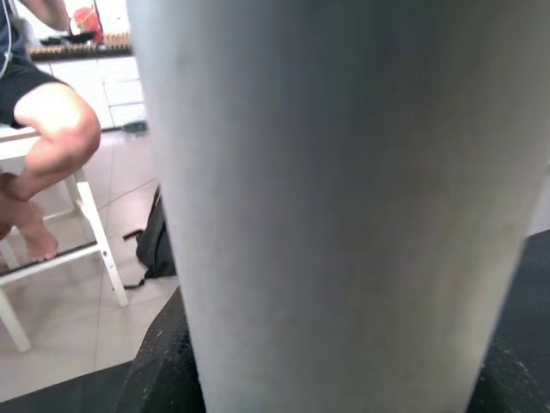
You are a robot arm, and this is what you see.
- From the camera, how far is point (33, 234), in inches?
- Around 38.2 in.
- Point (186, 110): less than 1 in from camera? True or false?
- False.
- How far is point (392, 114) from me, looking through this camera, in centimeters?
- Roughly 4.2 cm.
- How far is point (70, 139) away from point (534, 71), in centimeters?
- Roughly 98.4 cm.
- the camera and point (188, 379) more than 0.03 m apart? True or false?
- True.
